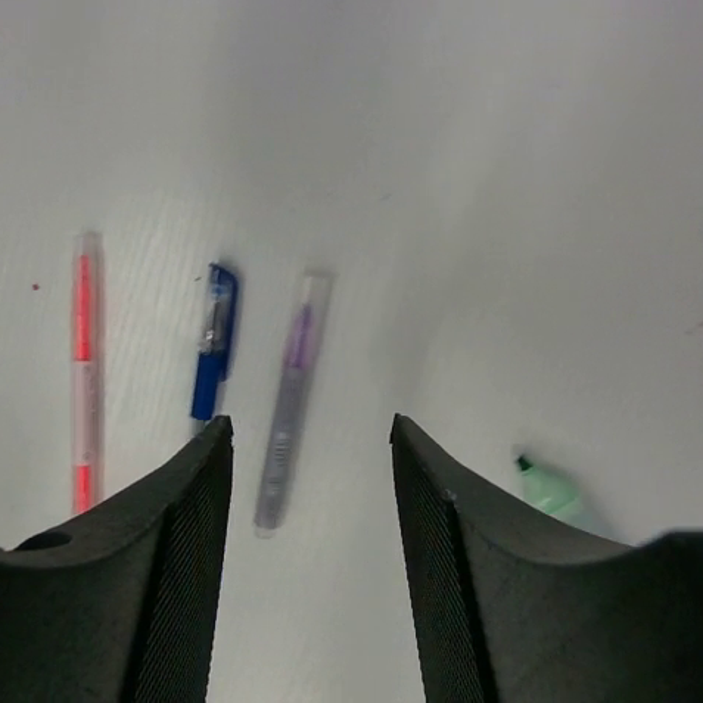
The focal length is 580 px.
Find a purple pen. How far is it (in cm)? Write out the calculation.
Position in the image: (302, 342)
Opposite edges: (264, 537), (317, 273)
Apparent size = √((317 − 264)² + (537 − 273)²) = 269 px
True size ≈ 12.3 cm
Distance = focal length × true size ÷ apparent size = 580 × 12.3 ÷ 269 = 26.5 cm
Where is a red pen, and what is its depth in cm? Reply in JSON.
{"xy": [87, 268], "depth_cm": 24.7}
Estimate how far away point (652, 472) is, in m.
0.246
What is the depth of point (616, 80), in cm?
21.8
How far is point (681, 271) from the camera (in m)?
0.230
